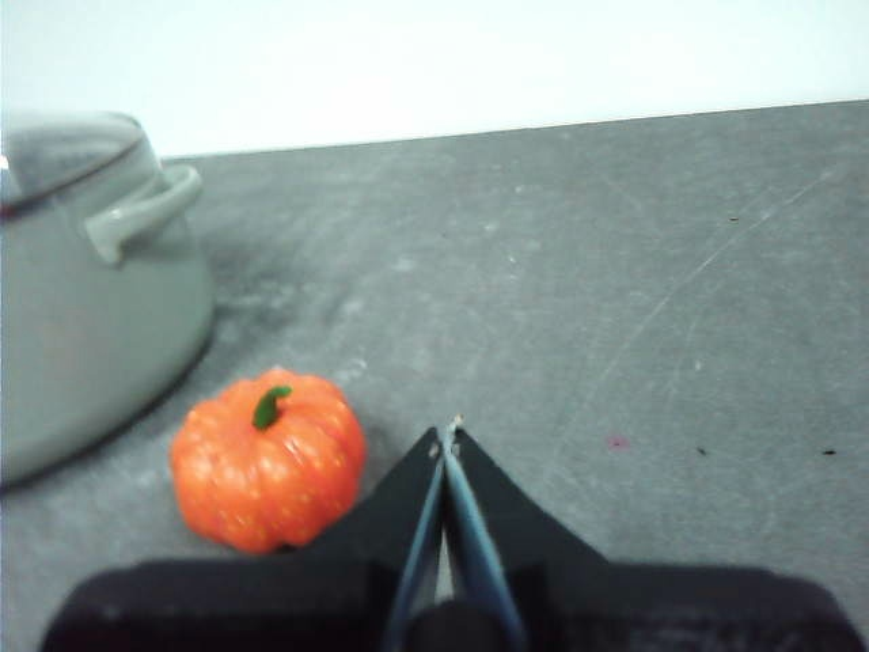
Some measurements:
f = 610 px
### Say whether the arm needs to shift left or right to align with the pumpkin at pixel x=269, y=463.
Left.

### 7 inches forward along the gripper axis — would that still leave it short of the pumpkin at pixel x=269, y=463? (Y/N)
N.

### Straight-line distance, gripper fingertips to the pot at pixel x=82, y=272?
9.6 inches.

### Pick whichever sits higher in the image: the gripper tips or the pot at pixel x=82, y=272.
The pot at pixel x=82, y=272.

